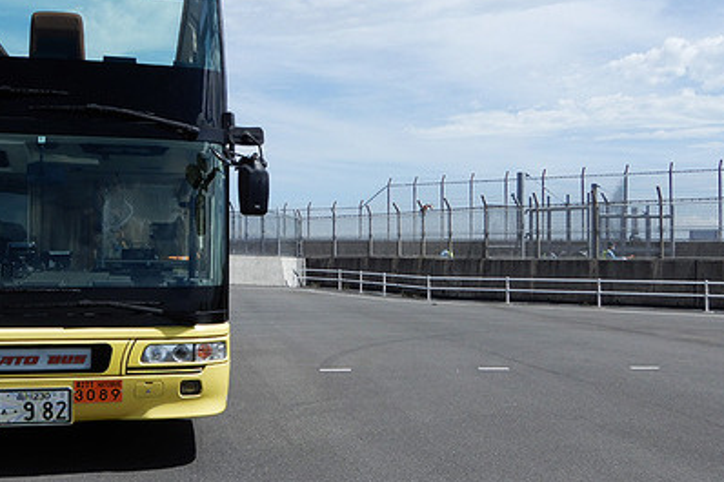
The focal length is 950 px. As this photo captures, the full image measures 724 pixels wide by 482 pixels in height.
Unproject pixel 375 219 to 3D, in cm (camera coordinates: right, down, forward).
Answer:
(48, -80, 3452)

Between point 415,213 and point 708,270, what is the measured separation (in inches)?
427

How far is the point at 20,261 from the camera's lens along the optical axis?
5991 mm

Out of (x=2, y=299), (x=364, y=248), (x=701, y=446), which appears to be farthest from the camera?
(x=364, y=248)

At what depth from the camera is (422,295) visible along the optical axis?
29.9 meters

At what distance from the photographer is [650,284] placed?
81.4ft

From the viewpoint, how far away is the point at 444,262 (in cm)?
2919

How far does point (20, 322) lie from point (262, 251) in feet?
119

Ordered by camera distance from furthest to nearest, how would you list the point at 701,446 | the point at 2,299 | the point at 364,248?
1. the point at 364,248
2. the point at 701,446
3. the point at 2,299

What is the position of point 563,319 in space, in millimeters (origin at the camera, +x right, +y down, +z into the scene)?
(4159, 1610, 20142)

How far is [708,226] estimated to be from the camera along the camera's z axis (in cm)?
2533

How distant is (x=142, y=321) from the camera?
19.6 feet

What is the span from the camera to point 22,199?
608 centimetres

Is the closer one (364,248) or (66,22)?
(66,22)

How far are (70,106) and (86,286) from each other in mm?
1175

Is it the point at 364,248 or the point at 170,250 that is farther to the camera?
the point at 364,248

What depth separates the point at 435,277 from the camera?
90.3ft

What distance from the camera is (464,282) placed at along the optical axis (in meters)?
28.6

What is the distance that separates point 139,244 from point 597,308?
1926 cm

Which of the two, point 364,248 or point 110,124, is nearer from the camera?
point 110,124

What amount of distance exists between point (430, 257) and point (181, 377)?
24.7 metres

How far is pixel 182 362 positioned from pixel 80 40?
7.56ft

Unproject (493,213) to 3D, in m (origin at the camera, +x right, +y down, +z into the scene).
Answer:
(3.98, -0.84, 29.06)
